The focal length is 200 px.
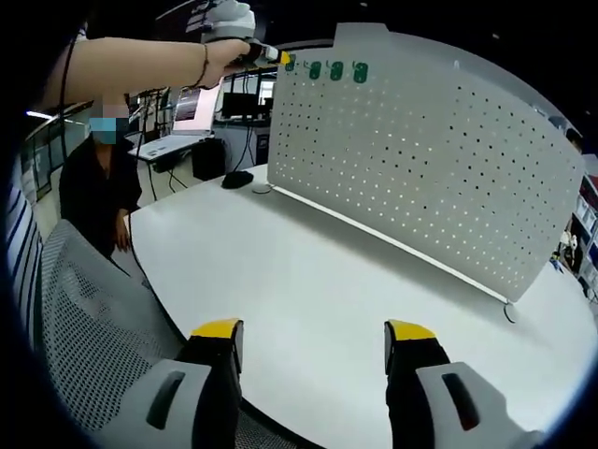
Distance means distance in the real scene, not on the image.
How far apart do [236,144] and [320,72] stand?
213.9cm

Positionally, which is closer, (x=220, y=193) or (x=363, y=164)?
(x=363, y=164)

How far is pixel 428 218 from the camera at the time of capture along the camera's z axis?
1.052 feet

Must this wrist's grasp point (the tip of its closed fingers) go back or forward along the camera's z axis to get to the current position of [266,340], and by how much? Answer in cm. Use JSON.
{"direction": "forward", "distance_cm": 6.7}

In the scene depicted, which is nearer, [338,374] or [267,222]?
[338,374]

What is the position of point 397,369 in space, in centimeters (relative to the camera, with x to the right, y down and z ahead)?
(3.8, 6.1, 6.4)

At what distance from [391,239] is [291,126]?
13.25 inches

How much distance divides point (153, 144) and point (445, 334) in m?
1.006

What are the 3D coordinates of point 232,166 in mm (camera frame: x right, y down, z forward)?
(-1003, -800, 2301)

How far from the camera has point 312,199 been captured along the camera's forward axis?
1.528ft

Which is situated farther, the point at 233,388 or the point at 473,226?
the point at 473,226

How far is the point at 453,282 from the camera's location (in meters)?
0.302

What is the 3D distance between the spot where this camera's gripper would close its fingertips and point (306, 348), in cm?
10.4

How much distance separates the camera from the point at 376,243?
1.245 ft

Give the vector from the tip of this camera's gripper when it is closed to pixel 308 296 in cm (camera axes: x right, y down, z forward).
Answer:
(-1.4, 3.6, 12.9)

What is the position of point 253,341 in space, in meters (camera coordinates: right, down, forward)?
(-0.064, 0.127, 0.190)

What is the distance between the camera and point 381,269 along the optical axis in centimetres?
31.9

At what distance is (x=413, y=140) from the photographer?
282 millimetres

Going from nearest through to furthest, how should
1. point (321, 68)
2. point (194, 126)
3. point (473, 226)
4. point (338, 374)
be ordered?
point (338, 374), point (473, 226), point (321, 68), point (194, 126)

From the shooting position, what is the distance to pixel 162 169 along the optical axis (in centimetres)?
262.8

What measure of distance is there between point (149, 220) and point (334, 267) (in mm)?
411

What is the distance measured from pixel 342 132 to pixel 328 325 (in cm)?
33.8

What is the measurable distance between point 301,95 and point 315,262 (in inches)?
13.83

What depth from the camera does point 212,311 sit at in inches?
8.37

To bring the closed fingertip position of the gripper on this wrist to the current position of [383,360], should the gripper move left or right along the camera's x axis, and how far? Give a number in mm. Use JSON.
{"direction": "right", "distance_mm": 74}

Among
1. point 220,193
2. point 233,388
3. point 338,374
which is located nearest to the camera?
point 233,388

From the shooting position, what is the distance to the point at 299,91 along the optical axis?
0.360 m
